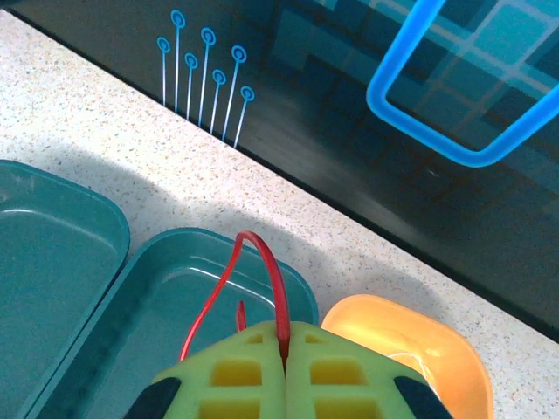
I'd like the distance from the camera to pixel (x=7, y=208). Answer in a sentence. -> The camera sees pixel (x=7, y=208) at a depth of 12.5 inches.
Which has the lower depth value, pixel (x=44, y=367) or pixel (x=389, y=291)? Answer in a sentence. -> Between pixel (x=44, y=367) and pixel (x=389, y=291), the one closer to the camera is pixel (x=44, y=367).
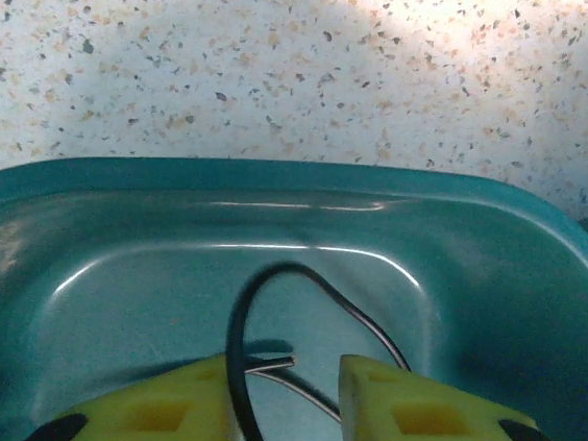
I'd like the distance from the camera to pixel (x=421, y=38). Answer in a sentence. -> The camera sees pixel (x=421, y=38) at a depth of 6.0 inches.
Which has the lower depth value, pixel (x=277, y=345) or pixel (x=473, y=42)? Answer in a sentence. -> Between pixel (x=277, y=345) and pixel (x=473, y=42), the one closer to the camera is pixel (x=277, y=345).
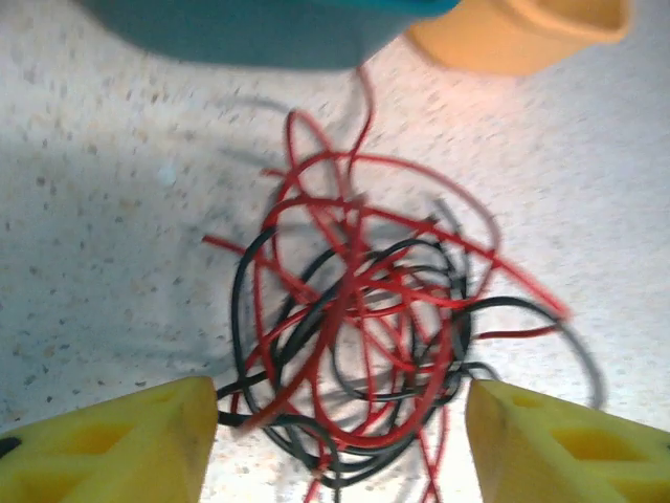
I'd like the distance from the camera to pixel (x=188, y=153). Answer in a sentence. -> The camera sees pixel (x=188, y=153) at a depth of 6.4 inches.
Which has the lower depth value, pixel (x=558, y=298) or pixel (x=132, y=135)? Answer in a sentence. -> Between pixel (x=558, y=298) and pixel (x=132, y=135), the one closer to the camera is pixel (x=132, y=135).
